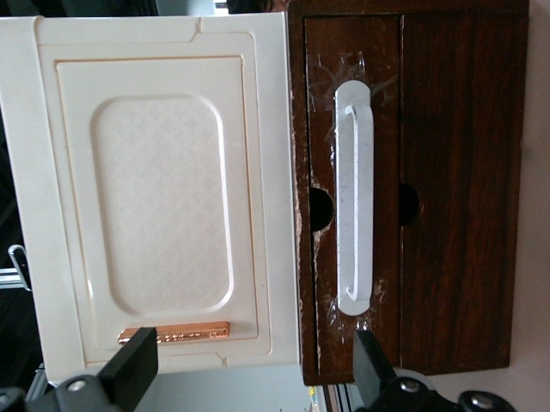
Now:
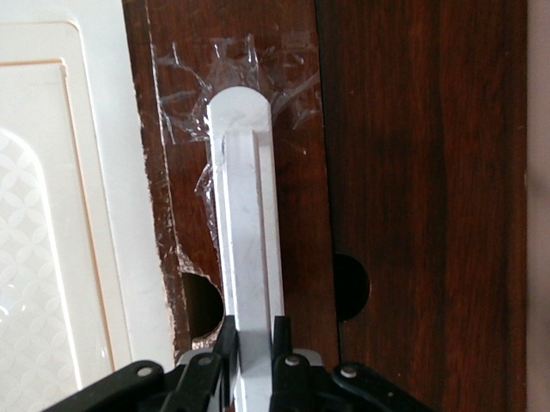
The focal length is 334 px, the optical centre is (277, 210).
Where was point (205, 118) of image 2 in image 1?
[334, 97]
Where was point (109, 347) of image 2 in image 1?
[251, 242]
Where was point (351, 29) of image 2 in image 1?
[422, 46]
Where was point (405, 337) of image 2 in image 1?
[441, 240]
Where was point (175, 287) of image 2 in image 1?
[304, 200]
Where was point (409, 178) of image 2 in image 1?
[450, 139]
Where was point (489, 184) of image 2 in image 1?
[498, 145]
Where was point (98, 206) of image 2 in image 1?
[254, 148]
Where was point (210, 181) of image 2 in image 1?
[333, 134]
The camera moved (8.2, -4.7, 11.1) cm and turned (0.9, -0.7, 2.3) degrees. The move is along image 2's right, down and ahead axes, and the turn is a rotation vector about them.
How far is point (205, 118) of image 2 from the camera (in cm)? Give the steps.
Same point in image 1: (334, 97)
Lens distortion: small
With the camera's turn undone = (334, 97) rotated by (-0.9, 0.7, -2.3) degrees = (333, 100)
Parallax in x = 333 - 205 = 128 px
Pixels from centre = 333 - 277 = 56 px
Depth = (focal length * move right - pixels from centre * move ahead) / parallax = (334 * 8.2 - 56 * 11.1) / 128 = (2738.8 - 621.6) / 128 = 2117.2 / 128 = 16.5 cm
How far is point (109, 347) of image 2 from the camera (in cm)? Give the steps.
Same point in image 1: (251, 242)
Lens distortion: small
With the camera's turn undone = (251, 242) rotated by (-0.9, 0.7, -2.3) degrees = (256, 248)
Parallax in x = 256 - 109 = 147 px
Pixels from centre = 256 - 277 = -21 px
Depth = (focal length * move right - pixels from centre * move ahead) / parallax = (334 * 8.2 - (-21) * 11.1) / 147 = (2738.8 - (-233.1)) / 147 = 2971.9 / 147 = 20.2 cm
